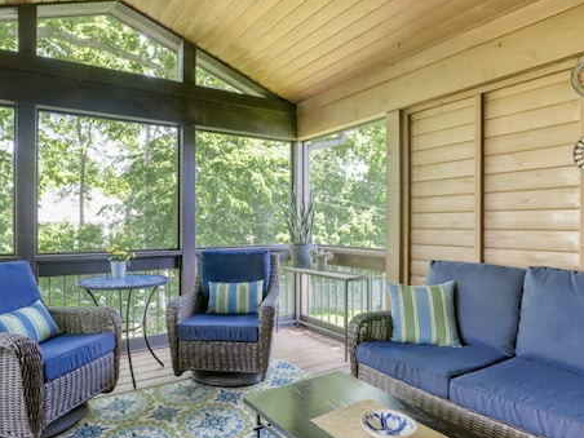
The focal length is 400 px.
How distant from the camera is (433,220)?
3.62m

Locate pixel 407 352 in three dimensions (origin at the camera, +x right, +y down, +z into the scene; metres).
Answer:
(0.70, 0.83, 2.57)

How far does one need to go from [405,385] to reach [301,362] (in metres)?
1.37

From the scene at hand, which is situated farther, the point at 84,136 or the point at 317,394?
the point at 84,136

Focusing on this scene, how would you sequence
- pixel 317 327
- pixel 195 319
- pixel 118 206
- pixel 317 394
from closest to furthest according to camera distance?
pixel 317 394, pixel 195 319, pixel 118 206, pixel 317 327

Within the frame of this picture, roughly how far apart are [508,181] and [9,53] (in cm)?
412

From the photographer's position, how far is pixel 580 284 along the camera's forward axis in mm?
2418

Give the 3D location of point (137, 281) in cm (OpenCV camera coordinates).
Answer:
(-125, 50, 308)

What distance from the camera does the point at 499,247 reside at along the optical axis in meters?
3.14

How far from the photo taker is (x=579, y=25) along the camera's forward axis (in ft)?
8.66

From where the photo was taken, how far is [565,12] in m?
2.70

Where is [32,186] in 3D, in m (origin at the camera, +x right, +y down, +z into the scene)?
(-2.27, -0.28, 3.23)

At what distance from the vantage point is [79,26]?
357 cm

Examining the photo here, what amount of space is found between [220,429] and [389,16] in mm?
3238

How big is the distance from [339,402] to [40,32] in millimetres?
3856

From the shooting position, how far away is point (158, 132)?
4.05 m

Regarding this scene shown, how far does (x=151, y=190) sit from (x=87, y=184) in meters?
0.63

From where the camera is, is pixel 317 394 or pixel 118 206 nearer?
pixel 317 394

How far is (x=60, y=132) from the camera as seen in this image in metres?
3.51

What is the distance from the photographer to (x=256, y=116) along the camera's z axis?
458 cm

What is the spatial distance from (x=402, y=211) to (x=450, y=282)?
102 cm

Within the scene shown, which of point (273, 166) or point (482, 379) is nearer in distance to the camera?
point (482, 379)

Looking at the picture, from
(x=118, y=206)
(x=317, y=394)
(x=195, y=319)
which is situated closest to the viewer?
(x=317, y=394)
